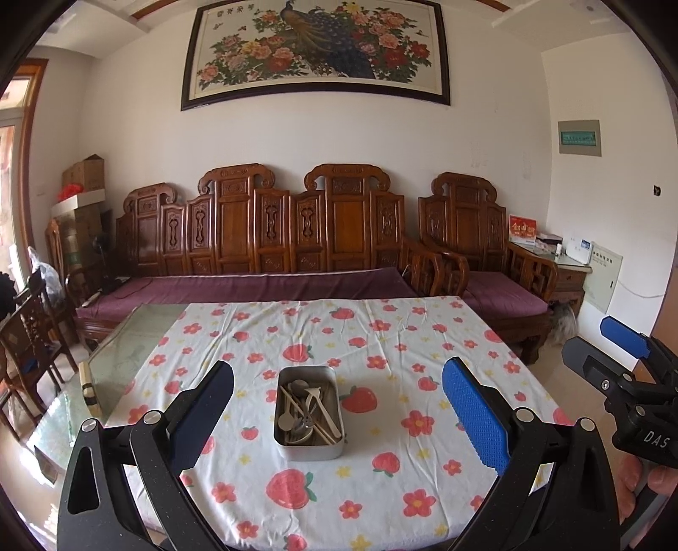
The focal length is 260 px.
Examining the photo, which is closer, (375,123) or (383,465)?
(383,465)

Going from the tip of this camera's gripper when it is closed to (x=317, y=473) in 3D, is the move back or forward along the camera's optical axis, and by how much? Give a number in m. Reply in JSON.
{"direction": "forward", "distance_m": 0.233}

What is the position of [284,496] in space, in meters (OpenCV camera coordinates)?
(-0.087, 0.338, 0.316)

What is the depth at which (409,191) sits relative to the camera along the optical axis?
1.56m

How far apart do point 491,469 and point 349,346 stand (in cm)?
48.7

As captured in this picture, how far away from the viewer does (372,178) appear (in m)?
1.49

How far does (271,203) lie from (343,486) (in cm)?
148.0

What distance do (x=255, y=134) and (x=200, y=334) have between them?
4.198 feet

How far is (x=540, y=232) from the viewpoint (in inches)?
62.29

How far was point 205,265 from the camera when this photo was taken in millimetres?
1522

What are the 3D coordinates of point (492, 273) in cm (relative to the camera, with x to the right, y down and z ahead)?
(103.5, -10.4, 154.0)

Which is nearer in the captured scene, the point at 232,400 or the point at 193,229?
the point at 232,400

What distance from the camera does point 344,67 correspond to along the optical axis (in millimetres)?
1199

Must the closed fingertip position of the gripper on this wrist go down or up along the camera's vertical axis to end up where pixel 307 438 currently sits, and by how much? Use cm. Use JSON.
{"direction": "down", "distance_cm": 23.4}

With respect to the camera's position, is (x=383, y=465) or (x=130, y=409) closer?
(x=383, y=465)

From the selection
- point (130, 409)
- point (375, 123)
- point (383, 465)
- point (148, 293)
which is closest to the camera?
point (383, 465)

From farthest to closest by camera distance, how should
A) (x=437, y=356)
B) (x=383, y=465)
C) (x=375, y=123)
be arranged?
1. (x=375, y=123)
2. (x=437, y=356)
3. (x=383, y=465)

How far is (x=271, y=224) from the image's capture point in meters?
1.51

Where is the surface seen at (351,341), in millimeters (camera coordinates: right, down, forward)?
(36, 150, 733)

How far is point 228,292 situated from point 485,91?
219.1cm

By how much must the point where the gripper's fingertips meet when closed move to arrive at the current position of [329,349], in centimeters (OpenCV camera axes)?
(-2.5, 13.2, 57.0)

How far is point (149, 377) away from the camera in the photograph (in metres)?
0.53

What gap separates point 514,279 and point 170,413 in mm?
1898

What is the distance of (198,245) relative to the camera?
149.7 centimetres

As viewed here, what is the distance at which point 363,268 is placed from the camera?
5.211 feet

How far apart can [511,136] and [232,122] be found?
197.9 cm

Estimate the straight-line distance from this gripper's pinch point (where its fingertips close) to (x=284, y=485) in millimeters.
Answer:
370
